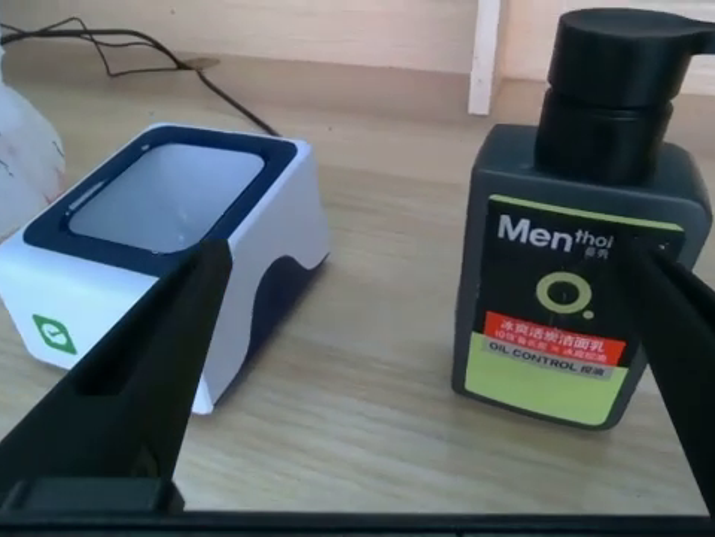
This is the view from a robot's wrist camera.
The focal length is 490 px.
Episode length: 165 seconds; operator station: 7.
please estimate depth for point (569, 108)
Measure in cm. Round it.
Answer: 13
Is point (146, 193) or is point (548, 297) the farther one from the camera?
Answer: point (146, 193)
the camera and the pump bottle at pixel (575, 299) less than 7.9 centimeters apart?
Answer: No
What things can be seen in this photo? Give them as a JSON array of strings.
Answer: ["white and dark blue scanner-like device", "dark pump bottle with a printed label", "black cable", "whitish object at the left edge", "light wood-look surface", "black gripper fingers"]
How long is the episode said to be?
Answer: The episode is said to be 165 seconds long.
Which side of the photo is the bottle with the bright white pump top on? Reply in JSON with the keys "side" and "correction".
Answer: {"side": "right", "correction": "The bottle's pump top is black, not white."}
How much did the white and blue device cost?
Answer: The photo doesn't show what the device cost, so I can't tell.
